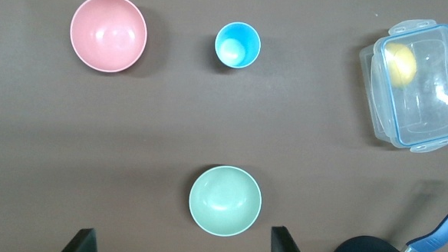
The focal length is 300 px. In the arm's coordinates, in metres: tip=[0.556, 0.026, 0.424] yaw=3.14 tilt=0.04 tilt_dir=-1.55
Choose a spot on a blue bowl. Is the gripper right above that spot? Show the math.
Blue bowl: pixel (237, 44)
Going straight down, the gripper lands at: (197, 136)
Error right in the image: about 0.079 m
Error up in the image: about 0.175 m
Image right, in the arm's axes = (cos(yaw), sin(yaw)) = (cos(3.14), sin(3.14)) = (-1.000, 0.002)
Image up, in the arm's axes = (-sin(yaw), cos(yaw)) = (-0.002, -1.000)
Move = error right * image right + error up * image up = 0.079 * (-1.000, 0.002) + 0.175 * (-0.002, -1.000) = (-0.079, -0.175) m
Target = tip + move = (0.556, 0.026) + (-0.079, -0.175) = (0.477, -0.149) m
Length of the move = sqrt((-0.079)^2 + (-0.175)^2) = 0.192 m
Lined up (within 0.02 m)? 0.192 >= 0.02, so no
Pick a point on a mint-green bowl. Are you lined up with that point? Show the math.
Mint-green bowl: pixel (225, 198)
Going straight down, the gripper lands at: (197, 136)
Error right in the image: about 0.055 m
Error up in the image: about -0.125 m
Image right, in the arm's axes = (cos(yaw), sin(yaw)) = (cos(3.14), sin(3.14)) = (-1.000, 0.002)
Image up, in the arm's axes = (-sin(yaw), cos(yaw)) = (-0.002, -1.000)
Move = error right * image right + error up * image up = 0.055 * (-1.000, 0.002) + (-0.125) * (-0.002, -1.000) = (-0.055, 0.125) m
Target = tip + move = (0.556, 0.026) + (-0.055, 0.125) = (0.501, 0.151) m
Length of the move = sqrt((-0.055)^2 + 0.125^2) = 0.137 m
Lined up (within 0.02 m)? 0.137 >= 0.02, so no
